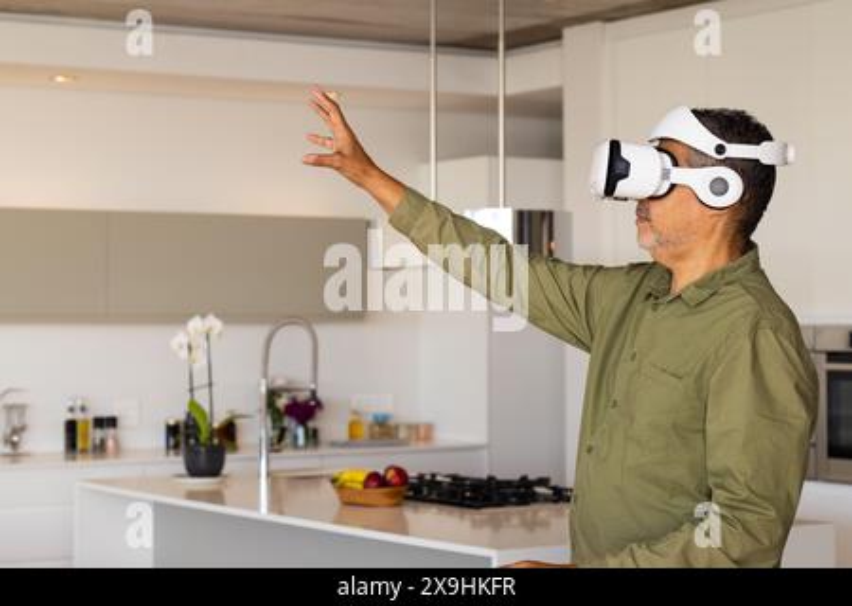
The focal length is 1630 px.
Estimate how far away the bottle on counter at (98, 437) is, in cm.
704.3
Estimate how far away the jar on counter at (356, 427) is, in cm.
762.5
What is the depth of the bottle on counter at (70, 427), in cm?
697.5
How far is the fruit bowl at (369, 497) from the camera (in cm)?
477.3
